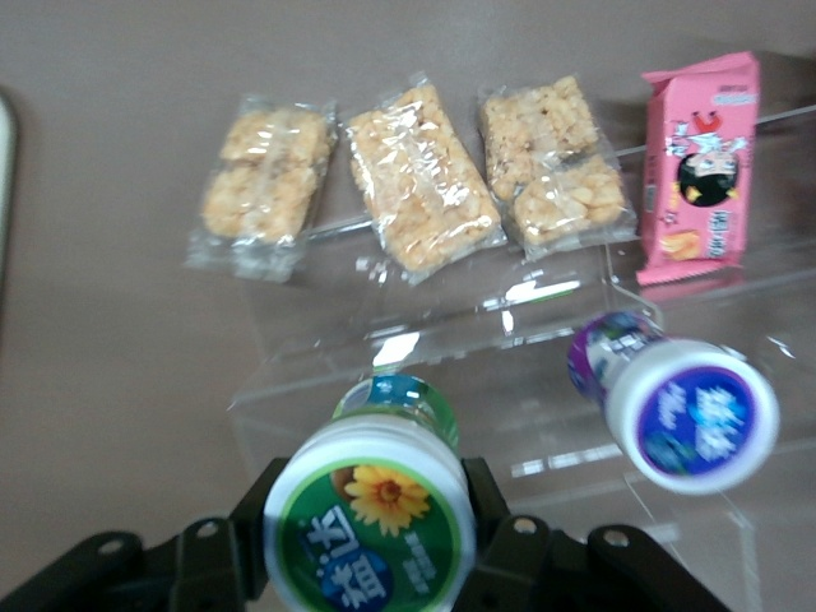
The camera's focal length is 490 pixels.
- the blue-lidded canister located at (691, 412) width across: 0.053m
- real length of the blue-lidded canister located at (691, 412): 0.089m
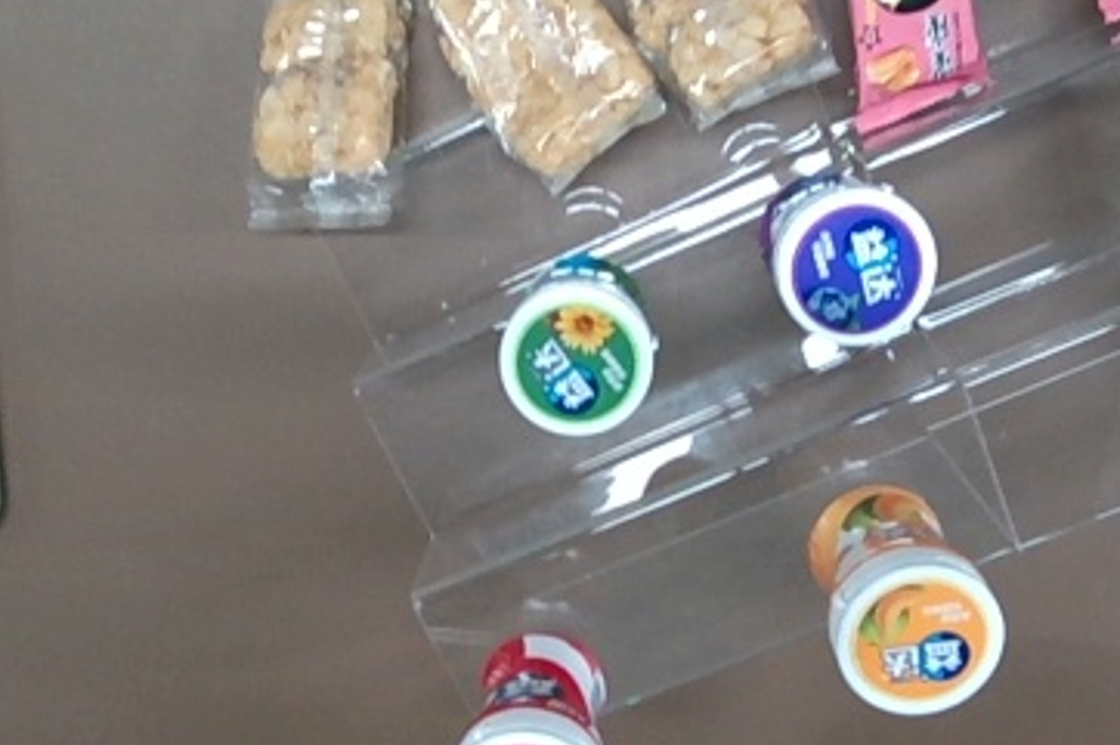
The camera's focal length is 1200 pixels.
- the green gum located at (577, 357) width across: 0.058m
